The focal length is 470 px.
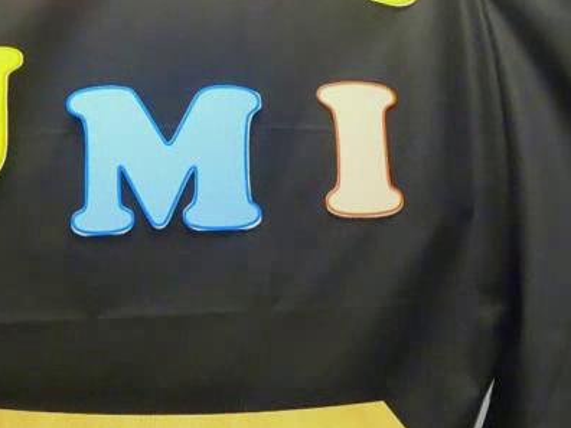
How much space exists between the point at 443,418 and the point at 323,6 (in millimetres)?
1066

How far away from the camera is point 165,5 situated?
2.650 ft

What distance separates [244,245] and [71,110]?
428 millimetres

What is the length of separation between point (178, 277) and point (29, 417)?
1.330ft

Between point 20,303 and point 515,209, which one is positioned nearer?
point 20,303

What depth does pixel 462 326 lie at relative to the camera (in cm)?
95.9

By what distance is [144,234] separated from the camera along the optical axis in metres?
0.81

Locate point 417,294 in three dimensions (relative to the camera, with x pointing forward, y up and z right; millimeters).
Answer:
(982, -188, 297)

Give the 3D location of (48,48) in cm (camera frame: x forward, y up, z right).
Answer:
(73.0, 36.7, -40.9)

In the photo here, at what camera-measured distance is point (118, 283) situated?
2.605ft

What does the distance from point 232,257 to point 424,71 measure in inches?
25.87

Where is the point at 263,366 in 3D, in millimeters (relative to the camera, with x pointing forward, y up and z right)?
(889, -346, -35)

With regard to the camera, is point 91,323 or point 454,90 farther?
point 454,90

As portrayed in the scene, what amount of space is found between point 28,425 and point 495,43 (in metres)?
1.35

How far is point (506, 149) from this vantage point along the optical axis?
967mm

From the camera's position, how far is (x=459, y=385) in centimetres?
94.5

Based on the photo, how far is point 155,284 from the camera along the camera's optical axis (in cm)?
81.6

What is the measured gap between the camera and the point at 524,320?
2.839 feet

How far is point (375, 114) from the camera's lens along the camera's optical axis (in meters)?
0.95

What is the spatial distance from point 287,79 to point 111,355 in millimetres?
700

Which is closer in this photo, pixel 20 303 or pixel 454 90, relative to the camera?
pixel 20 303
